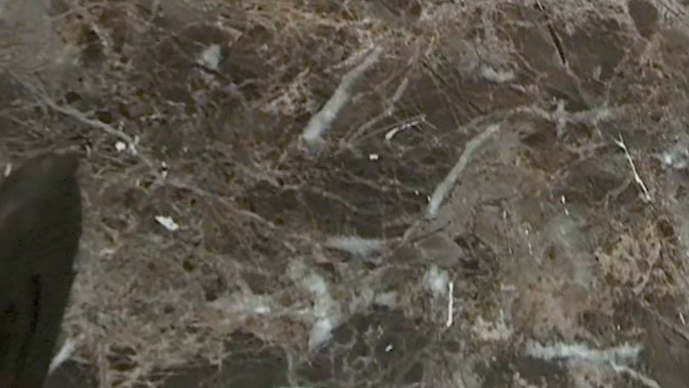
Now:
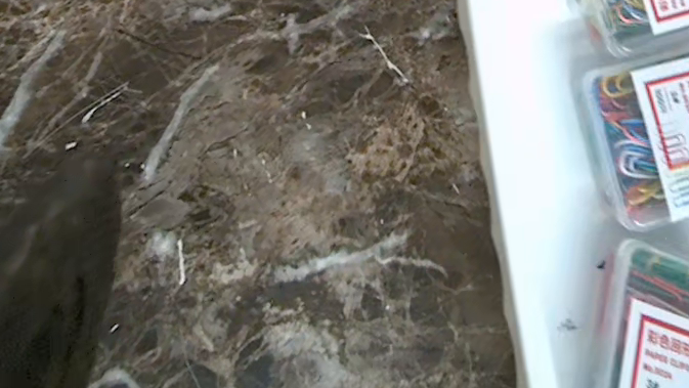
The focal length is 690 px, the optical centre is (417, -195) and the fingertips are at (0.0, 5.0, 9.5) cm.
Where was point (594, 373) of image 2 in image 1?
out of view
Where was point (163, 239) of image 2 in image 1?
[438, 275]
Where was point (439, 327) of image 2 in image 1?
out of view
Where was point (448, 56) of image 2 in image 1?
[685, 188]
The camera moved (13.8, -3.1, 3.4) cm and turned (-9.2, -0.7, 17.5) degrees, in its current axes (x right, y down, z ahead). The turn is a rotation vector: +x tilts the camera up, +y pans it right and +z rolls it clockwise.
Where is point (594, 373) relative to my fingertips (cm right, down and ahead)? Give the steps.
Match in image 1: out of view, so can't triangulate
Estimated depth ≈ 23.6 cm
Right of the camera ≈ 6.1 cm
Down from the camera ≈ 18.2 cm
Offset = (right, down, depth) - fingertips = (6.1, 18.2, 23.6) - (0.0, 5.0, 9.5) = (6.1, 13.2, 14.1) cm
Is that point where the fingertips would close? no
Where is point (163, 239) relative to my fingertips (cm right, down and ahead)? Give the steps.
Match in image 1: (438, 275)
Lens distortion: small
Corrected for the turn = (438, 275) rotated by (9.2, 0.7, -17.5) degrees = (557, 104)
Disparity in x = 557 - 163 = 394 px
Pixels from centre = 557 - 417 = 140 px
Depth = (focal length · move right - pixels from centre · move ahead) / disparity = (690 · 13.8 - 140 · 3.4) / 394 = (9522 - 476) / 394 = 9046 / 394 = 23.0 cm
Right of the camera ≈ -8.5 cm
Down from the camera ≈ 13.6 cm
Offset = (right, down, depth) - fingertips = (-8.5, 13.6, 23.0) - (0.0, 5.0, 9.5) = (-8.5, 8.6, 13.5) cm
Is that point where the fingertips would close? no
